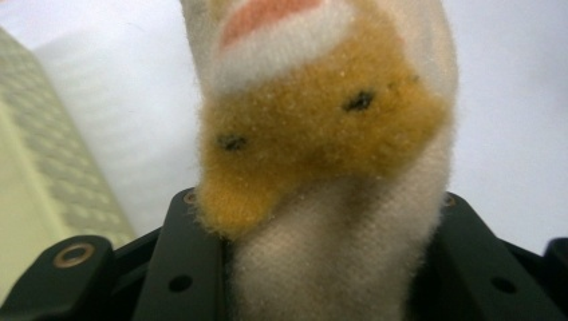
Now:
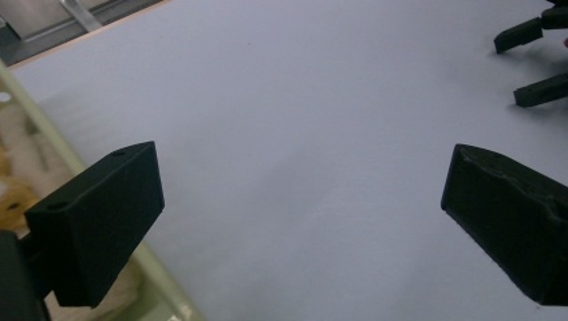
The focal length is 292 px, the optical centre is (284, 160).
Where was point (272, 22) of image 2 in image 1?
out of view
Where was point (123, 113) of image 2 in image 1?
[122, 73]
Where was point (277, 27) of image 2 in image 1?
out of view
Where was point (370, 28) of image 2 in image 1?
out of view
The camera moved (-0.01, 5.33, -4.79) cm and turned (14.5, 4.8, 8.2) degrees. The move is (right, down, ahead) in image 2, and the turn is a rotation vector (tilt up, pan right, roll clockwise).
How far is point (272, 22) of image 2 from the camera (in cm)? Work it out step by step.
Same point in image 1: out of view, so can't triangulate
Estimated depth ≈ 35.1 cm
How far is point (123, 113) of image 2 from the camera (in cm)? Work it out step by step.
Same point in image 1: (122, 73)
Lens distortion: small
Corrected for the turn = (122, 73) rotated by (-14.5, -4.8, -8.2) degrees = (89, 173)
Parallax in y = 173 − 113 = 60 px
Pixels from centre = 173 − 160 = 13 px
Depth = (focal length × move down − pixels from centre × move ahead) ÷ parallax = (292 × 5.33 − 13 × (-4.79)) ÷ 60 = (1556.36 − (-62.27)) ÷ 60 = 1618.63 ÷ 60 = 27.0 cm
